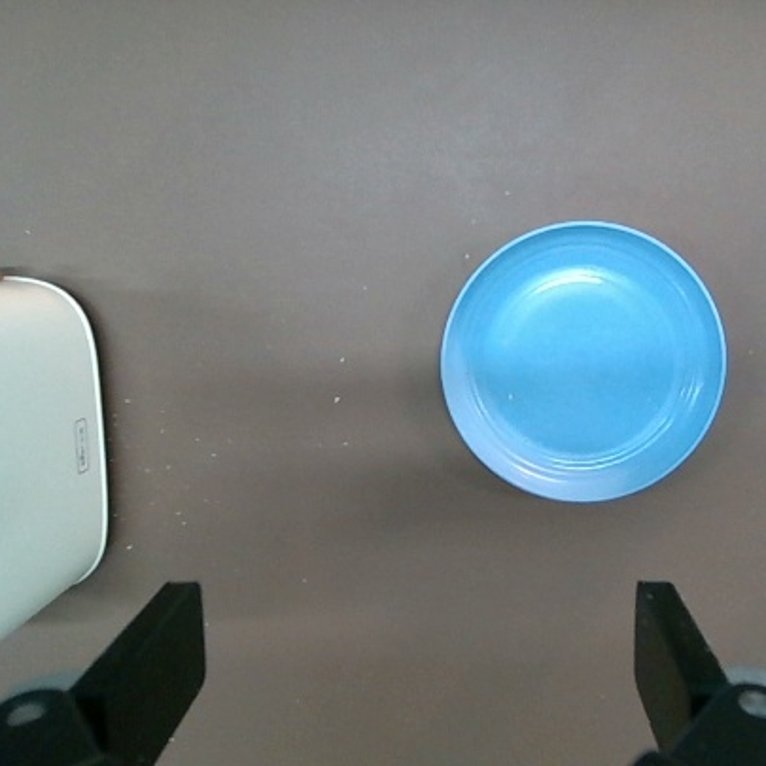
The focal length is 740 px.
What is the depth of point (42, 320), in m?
0.480
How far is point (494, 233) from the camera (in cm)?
52.8
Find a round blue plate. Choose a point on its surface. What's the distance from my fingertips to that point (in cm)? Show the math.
Where the fingertips would meet: at (422, 597), depth ≈ 16.4 cm
Round blue plate: at (583, 360), depth ≈ 52.8 cm
Ahead = object depth - fingertip depth = 52.8 - 16.4 = 36.4 cm
Right of the fingertips ≈ 9.3 cm
Down from the fingertips ≈ -3.3 cm
Straight-line distance = √(ahead² + right² + down²) = √(36.4² + 9.3² + (-3.3)²) = 37.7 cm
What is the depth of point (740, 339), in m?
0.532
